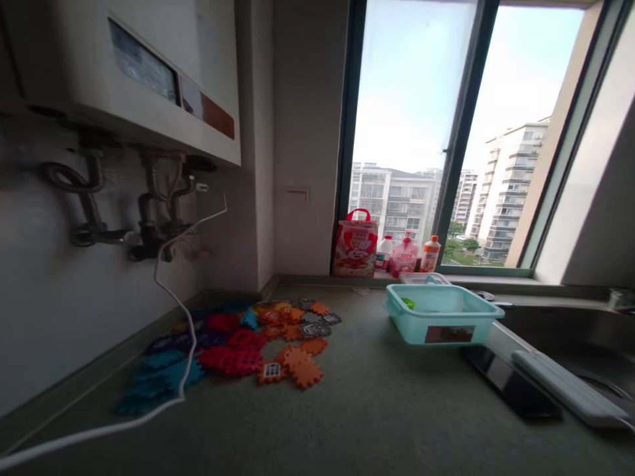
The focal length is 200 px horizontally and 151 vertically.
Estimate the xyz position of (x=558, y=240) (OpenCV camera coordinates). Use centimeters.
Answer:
(100.3, 1.5, 77.1)

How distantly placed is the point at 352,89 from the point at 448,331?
1042mm

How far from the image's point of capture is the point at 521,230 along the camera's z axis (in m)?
0.93

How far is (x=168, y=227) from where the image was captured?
1.680 feet

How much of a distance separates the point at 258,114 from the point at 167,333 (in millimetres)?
773

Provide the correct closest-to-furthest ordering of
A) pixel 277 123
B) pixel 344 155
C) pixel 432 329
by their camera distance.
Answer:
pixel 432 329 → pixel 277 123 → pixel 344 155

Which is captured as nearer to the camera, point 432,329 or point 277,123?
point 432,329

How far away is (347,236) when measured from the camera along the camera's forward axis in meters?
0.72

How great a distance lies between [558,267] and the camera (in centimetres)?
76.6

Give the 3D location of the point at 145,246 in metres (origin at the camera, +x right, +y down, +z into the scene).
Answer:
(-0.350, 0.022, 0.450)

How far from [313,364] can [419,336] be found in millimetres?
253

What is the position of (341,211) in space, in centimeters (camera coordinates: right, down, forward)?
(10.7, -15.1, 88.1)

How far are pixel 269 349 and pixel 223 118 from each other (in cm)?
66.1

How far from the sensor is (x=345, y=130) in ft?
2.43

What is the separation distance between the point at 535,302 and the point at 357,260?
0.68 m

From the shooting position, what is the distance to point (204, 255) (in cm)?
64.7

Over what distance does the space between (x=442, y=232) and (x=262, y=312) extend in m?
0.79

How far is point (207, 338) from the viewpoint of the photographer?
498mm

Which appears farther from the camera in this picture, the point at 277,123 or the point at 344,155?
the point at 344,155

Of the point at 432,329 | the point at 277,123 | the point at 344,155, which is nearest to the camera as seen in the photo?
the point at 432,329

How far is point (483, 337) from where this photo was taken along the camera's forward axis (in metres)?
0.47

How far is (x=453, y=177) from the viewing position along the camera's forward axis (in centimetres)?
76.5
